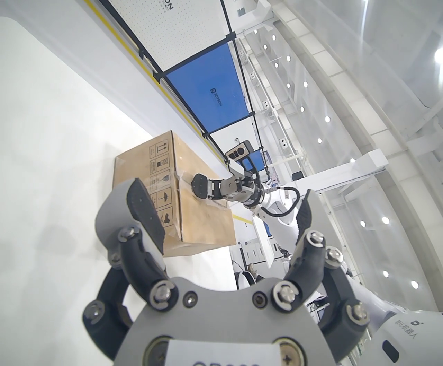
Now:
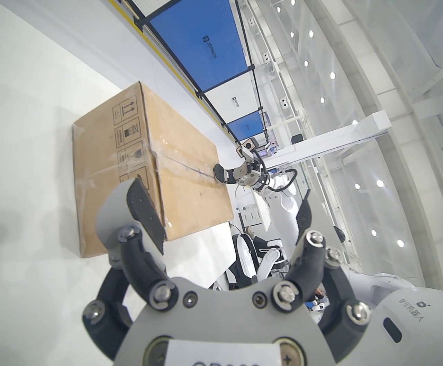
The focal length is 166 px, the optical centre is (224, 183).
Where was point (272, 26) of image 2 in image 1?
[271, 78]
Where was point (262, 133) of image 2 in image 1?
[263, 170]
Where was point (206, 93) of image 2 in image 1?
[211, 134]
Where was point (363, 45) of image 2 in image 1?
[353, 92]
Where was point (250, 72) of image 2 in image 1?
[251, 117]
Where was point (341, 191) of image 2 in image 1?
[346, 229]
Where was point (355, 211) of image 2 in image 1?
[363, 250]
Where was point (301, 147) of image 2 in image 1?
[302, 183]
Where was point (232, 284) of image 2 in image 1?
hidden
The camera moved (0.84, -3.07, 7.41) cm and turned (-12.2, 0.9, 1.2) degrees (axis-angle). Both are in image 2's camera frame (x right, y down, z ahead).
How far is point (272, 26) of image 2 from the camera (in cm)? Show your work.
In image 1: (271, 78)
Lens distortion: too large to triangulate
Estimated depth ≈ 580.3 cm
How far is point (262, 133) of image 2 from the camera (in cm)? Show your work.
In image 1: (263, 170)
Lens distortion: small
Corrected for the turn = (263, 170) rotated by (12.2, -0.9, -1.2) degrees = (261, 133)
Disparity in x = 261 - 262 = -1 px, too small to triangulate
Estimated depth ≈ 511.6 cm
